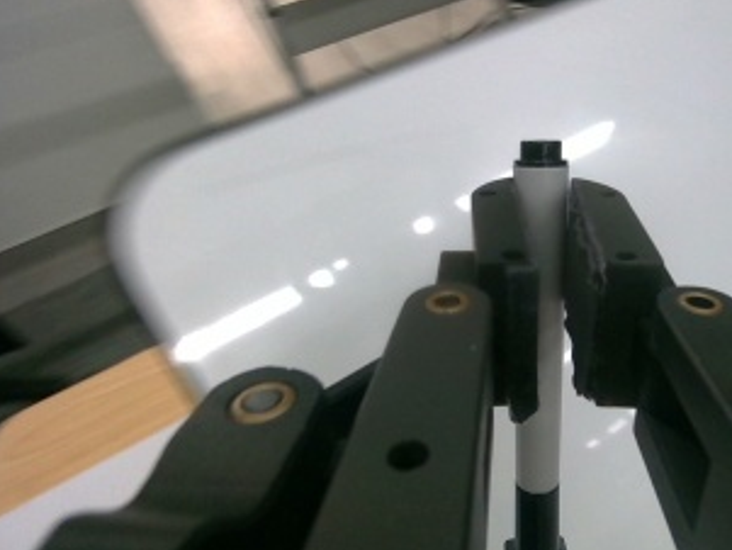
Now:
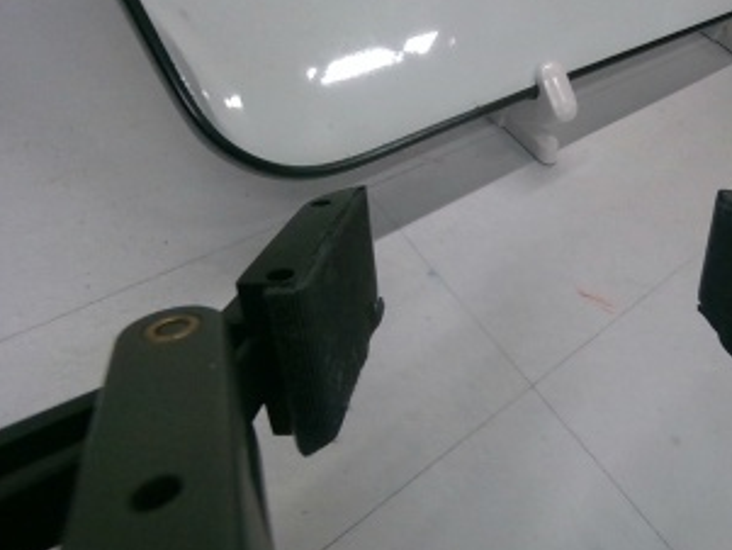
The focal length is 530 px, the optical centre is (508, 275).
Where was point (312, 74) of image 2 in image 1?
out of view
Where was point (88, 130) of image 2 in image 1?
out of view
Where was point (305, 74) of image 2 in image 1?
out of view
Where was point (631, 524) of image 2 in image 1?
out of view
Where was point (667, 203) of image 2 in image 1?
out of view
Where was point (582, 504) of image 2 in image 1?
out of view
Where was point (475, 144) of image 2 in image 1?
out of view
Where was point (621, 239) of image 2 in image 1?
out of view
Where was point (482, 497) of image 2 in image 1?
out of view
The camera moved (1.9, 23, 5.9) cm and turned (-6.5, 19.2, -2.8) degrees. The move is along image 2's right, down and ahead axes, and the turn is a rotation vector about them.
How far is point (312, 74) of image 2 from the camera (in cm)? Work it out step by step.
Same point in image 1: out of view, so can't triangulate
Depth by eye ~ 14.7 cm
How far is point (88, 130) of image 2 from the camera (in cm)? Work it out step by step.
Same point in image 1: out of view, so can't triangulate
Depth by eye ~ 17.7 cm
